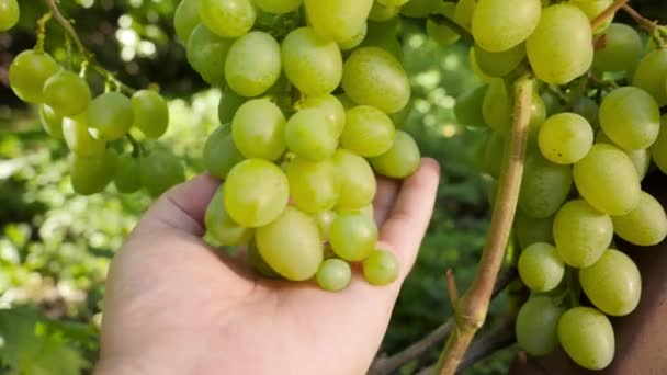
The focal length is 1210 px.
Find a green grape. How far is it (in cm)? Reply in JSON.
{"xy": [561, 45], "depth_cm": 37.6}
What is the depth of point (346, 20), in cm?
37.5
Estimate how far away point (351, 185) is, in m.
0.398
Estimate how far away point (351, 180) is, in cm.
39.7
